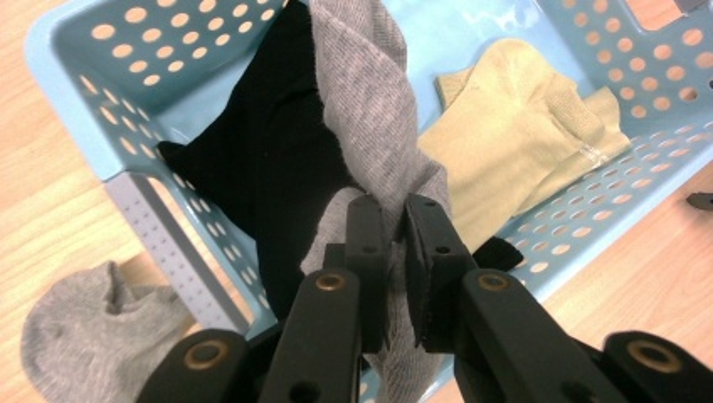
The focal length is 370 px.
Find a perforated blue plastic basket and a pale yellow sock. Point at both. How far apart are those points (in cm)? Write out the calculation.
Perforated blue plastic basket: pixel (137, 62), depth ≈ 17.9 cm
Pale yellow sock: pixel (513, 126), depth ≈ 24.1 cm
Gap in the image plane ≈ 21.4 cm
Depth gap = 24.1 − 17.9 = 6.2 cm
Straight-line distance = √(gap in the image plane² + depth gap²) = √(21.4² + 6.2²) = 22.3 cm
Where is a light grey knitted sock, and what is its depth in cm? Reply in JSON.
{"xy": [105, 326], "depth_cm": 18.6}
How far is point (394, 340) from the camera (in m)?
0.097
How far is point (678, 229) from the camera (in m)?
0.279
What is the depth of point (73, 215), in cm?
20.7
